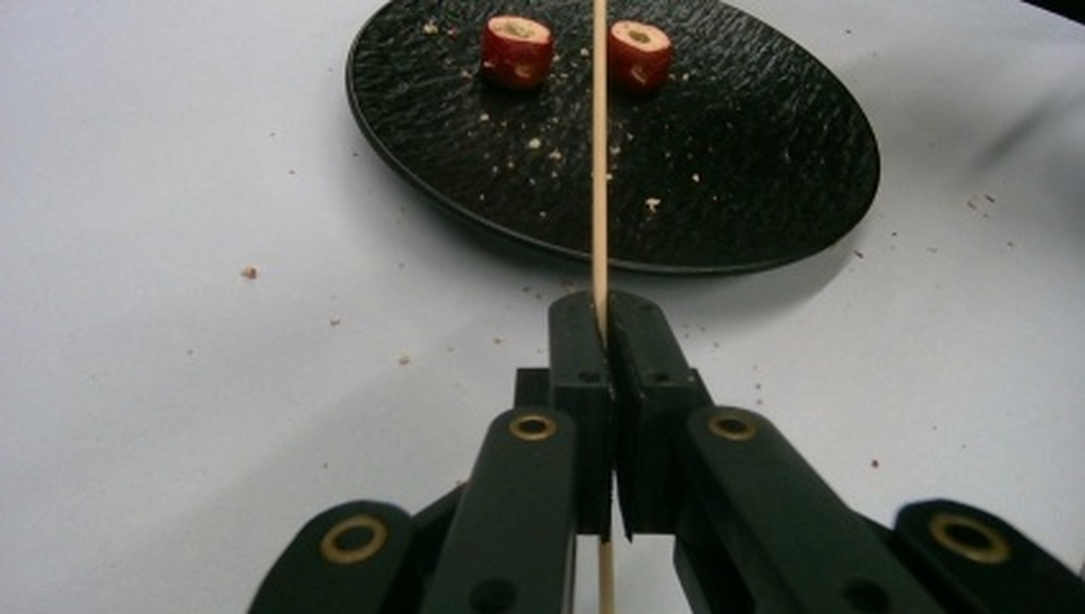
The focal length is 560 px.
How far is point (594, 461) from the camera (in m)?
0.077
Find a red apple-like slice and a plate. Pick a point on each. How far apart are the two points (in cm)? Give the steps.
Red apple-like slice: pixel (518, 39), depth ≈ 21.5 cm
Plate: pixel (743, 162), depth ≈ 21.7 cm
Difference in the image plane ≈ 10.0 cm
Depth difference = 21.7 - 21.5 = 0.2 cm
Straight-line distance = √(difference in the image plane² + depth difference²) = √(10.0² + 0.2²) = 10.0 cm
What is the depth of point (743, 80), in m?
0.254
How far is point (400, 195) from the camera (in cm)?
19.6
